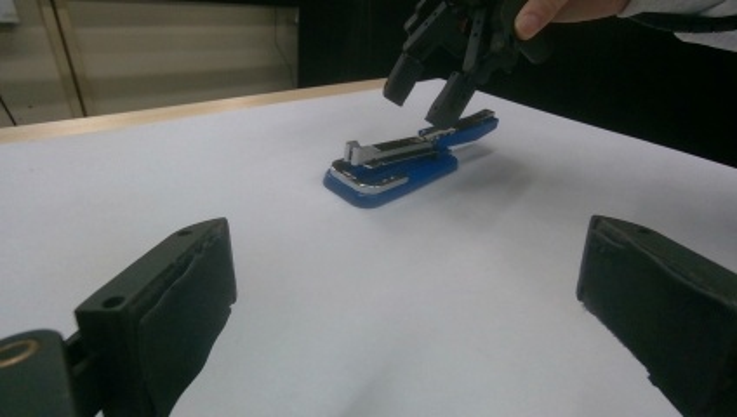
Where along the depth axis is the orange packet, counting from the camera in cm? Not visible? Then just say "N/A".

N/A

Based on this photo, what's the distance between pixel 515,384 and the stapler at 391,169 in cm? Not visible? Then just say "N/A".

18.6

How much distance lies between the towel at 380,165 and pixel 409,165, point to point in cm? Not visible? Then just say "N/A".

N/A

